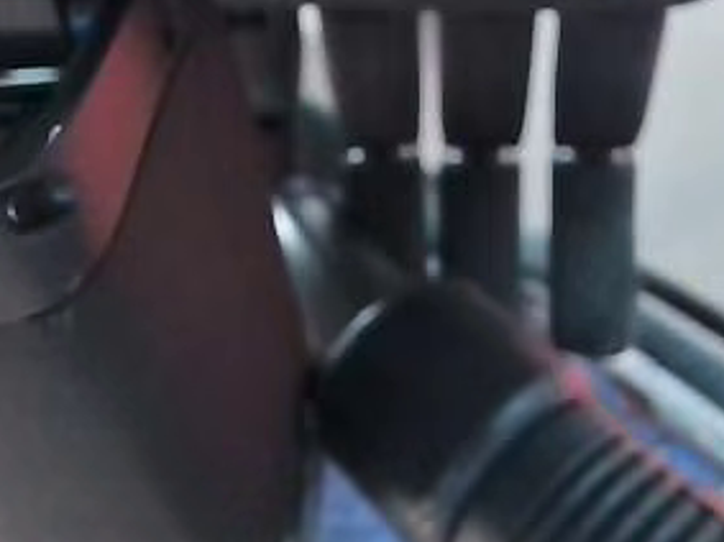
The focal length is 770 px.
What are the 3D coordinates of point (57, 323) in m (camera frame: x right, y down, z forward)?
(-0.023, 0.004, 0.060)

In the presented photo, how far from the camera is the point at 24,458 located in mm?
68

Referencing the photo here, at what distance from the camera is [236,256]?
0.074m

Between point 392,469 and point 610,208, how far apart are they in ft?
0.220

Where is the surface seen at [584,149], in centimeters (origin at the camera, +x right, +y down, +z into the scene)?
(3.8, -2.1, 12.9)

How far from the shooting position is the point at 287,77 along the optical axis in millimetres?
120

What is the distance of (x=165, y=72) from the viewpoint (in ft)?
0.206

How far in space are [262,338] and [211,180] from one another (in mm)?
19

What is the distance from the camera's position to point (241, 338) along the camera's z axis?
0.250ft

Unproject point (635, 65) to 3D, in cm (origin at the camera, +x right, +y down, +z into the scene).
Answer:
(4.4, -3.3, 12.3)

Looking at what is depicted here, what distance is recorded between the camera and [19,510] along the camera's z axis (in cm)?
7.3

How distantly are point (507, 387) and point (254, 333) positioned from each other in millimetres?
31

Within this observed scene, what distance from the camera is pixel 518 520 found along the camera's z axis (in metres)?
0.085

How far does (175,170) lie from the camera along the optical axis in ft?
0.213

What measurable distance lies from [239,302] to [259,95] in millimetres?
52

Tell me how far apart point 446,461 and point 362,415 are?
12 millimetres

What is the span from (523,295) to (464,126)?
0.030m

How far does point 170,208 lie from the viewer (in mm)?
65
